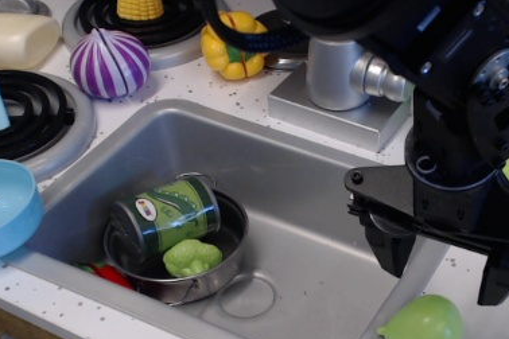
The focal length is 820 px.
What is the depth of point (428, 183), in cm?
32.1
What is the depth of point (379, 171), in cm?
37.9
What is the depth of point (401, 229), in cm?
39.5
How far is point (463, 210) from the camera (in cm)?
34.5
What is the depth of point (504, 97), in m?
0.272
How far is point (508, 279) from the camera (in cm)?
37.8
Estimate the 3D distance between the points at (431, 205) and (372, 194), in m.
0.034
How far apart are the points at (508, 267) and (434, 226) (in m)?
0.039
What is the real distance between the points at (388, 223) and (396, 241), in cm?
1.4
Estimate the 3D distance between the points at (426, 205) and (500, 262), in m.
0.046
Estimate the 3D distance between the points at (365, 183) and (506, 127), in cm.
9.9
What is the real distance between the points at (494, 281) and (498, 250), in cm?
1.7
